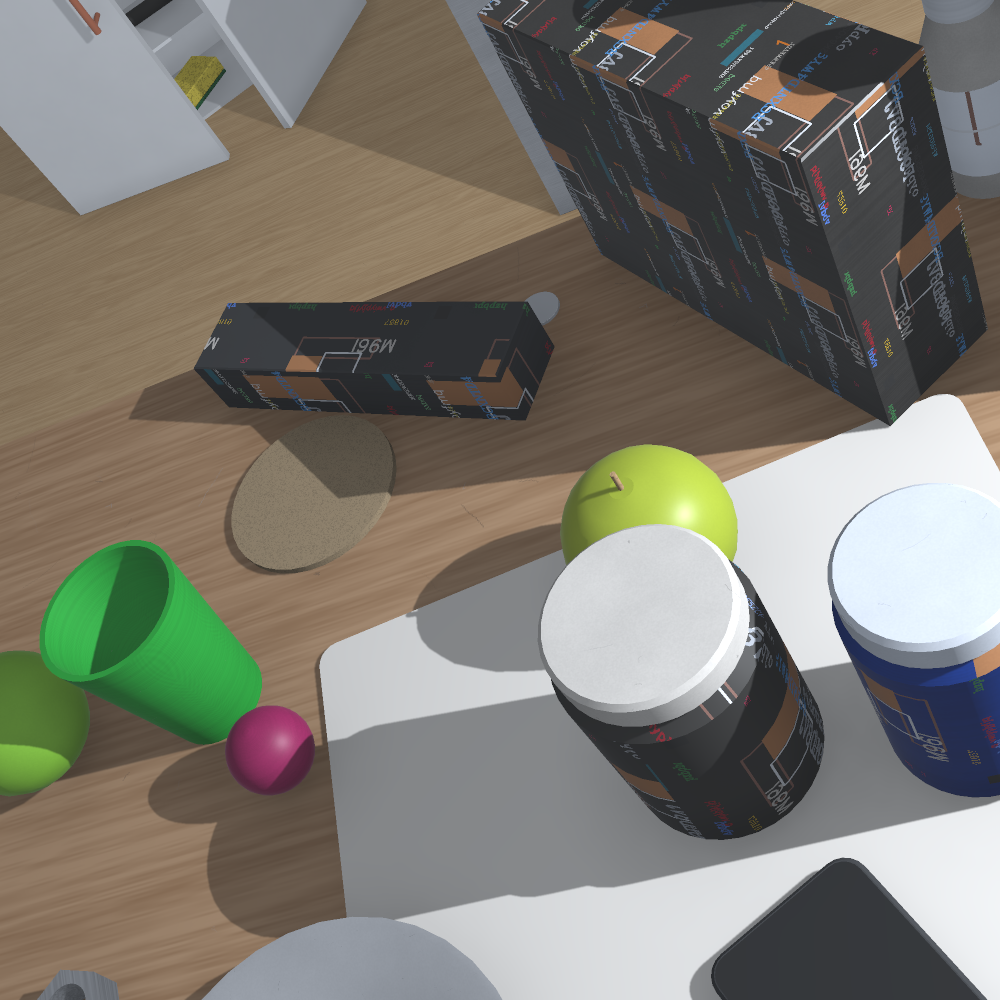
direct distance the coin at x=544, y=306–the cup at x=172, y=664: 27.2 cm
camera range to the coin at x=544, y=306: 74.3 cm
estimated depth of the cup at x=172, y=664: 61.6 cm
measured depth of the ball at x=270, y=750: 61.1 cm
